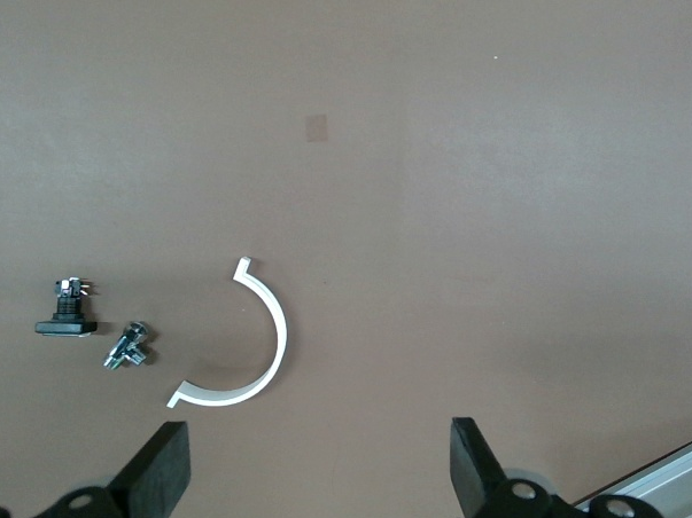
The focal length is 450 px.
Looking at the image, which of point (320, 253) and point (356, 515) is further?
point (356, 515)

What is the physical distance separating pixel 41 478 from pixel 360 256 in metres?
0.470

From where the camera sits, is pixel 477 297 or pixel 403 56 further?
pixel 477 297

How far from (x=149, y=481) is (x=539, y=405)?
525mm

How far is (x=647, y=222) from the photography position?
0.516 meters

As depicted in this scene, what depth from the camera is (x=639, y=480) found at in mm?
537

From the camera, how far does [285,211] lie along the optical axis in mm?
505

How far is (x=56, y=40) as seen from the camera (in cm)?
47.7

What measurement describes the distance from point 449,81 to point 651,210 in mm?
282

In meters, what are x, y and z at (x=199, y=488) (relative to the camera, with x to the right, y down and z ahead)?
(-0.181, 0.283, 0.543)

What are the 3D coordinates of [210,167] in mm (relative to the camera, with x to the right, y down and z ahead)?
(-151, -102, 497)

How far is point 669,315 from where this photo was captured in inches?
20.88

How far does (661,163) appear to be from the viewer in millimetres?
508

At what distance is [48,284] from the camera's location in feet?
1.665

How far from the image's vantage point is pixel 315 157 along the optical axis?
1.635ft

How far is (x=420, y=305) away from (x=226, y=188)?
26.0 centimetres

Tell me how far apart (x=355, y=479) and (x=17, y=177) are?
1.727ft

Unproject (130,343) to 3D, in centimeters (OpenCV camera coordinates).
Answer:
(-24.5, 9.6, 50.5)

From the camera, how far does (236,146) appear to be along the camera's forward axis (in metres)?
0.495

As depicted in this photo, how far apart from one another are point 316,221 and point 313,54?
0.599 feet
